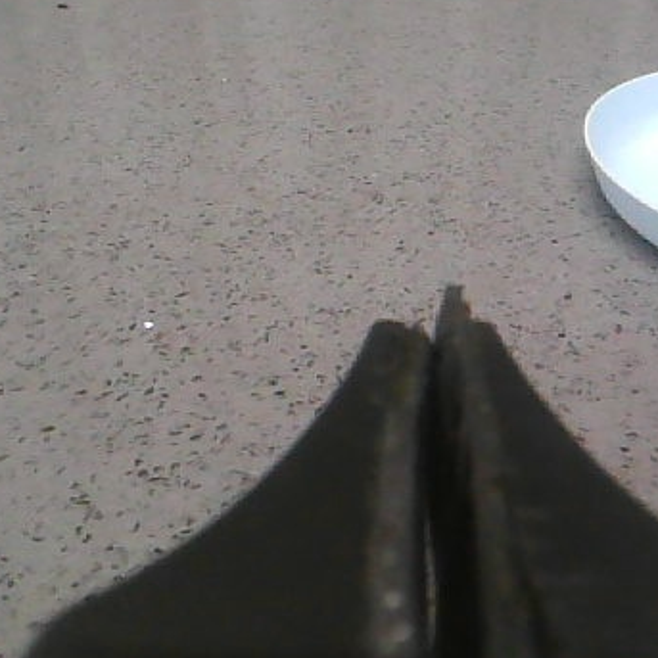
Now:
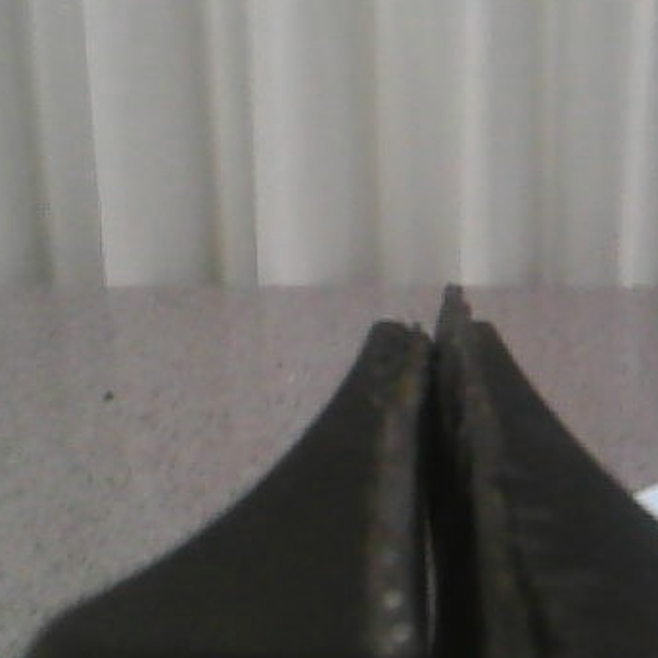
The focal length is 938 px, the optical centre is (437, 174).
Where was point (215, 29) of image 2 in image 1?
out of view
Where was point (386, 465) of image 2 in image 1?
on the gripper
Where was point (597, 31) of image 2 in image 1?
out of view
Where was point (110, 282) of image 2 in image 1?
out of view
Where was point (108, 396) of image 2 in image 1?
[63, 12]
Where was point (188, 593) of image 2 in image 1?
on the gripper
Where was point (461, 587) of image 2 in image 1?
on the gripper
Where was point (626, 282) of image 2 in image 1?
out of view
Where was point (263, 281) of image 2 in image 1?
out of view
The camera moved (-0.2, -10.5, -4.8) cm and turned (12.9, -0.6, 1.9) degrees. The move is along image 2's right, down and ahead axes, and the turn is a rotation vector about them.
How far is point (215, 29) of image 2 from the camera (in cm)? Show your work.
Match in image 1: out of view, so can't triangulate
Depth by eye ≈ 78.8 cm
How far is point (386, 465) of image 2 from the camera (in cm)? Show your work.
Match in image 1: it moves with the camera, so can't triangulate
Depth by eye ≈ 8.2 cm
